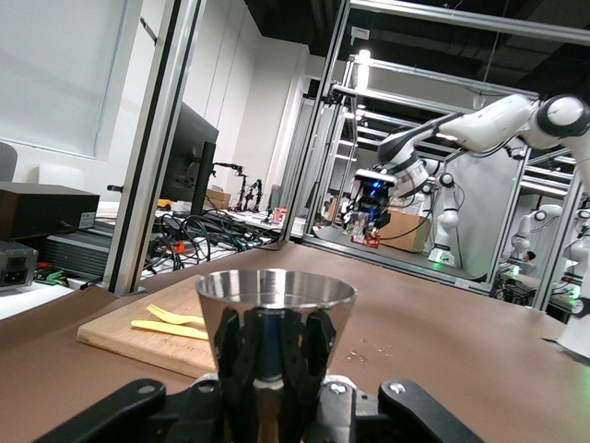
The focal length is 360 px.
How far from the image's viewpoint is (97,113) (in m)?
2.825

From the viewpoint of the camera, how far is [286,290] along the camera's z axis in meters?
0.155

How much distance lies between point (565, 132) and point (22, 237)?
3.439ft

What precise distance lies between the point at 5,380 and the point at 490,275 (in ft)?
7.753

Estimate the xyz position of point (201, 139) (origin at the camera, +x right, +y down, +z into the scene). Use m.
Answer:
(-0.364, -0.321, 1.335)

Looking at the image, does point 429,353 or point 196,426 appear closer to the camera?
point 196,426

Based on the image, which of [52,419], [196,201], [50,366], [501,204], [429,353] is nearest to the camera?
[52,419]

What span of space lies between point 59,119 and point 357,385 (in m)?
2.875

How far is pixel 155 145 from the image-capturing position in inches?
19.79

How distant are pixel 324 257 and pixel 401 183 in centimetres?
64.7

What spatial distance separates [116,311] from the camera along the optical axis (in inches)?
17.80

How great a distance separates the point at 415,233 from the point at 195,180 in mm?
2311

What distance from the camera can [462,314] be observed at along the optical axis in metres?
1.056

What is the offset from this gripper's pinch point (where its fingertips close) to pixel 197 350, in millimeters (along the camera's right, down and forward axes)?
(-105, 80, 242)

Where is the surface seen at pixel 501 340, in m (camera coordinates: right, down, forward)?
(0.503, 0.283, 0.875)

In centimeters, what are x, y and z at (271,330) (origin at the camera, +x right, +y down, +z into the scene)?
(-0.7, 2.7, 9.3)

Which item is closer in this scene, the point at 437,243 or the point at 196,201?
the point at 196,201

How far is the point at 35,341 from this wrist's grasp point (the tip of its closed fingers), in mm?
341

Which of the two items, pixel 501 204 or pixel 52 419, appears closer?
pixel 52 419

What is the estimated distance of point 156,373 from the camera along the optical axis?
369 mm

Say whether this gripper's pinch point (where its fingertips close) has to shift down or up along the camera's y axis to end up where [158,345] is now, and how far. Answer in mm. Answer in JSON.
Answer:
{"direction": "down", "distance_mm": 71}

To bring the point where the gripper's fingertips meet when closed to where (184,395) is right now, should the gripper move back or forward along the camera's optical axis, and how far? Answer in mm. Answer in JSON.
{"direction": "back", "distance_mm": 50}

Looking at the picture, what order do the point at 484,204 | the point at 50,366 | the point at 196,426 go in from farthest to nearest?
the point at 484,204, the point at 50,366, the point at 196,426

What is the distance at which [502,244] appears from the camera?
2.175m

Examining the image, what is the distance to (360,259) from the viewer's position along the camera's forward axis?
2.198 meters

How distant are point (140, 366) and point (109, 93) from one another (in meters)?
3.106

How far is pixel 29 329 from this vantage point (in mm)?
389
